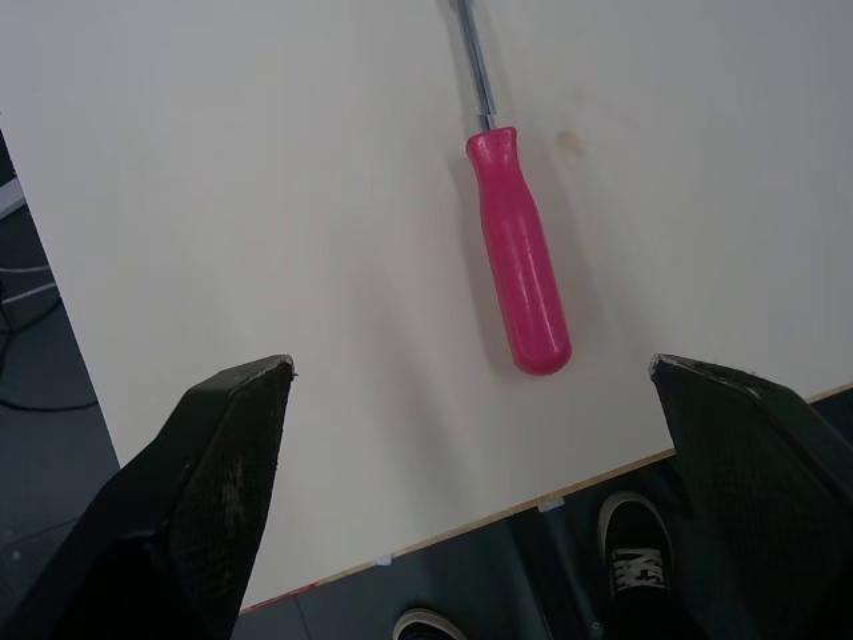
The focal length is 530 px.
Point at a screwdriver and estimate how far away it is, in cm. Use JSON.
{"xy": [523, 272], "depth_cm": 17.1}
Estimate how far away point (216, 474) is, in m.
0.067
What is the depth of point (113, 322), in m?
0.205
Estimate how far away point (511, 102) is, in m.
0.192
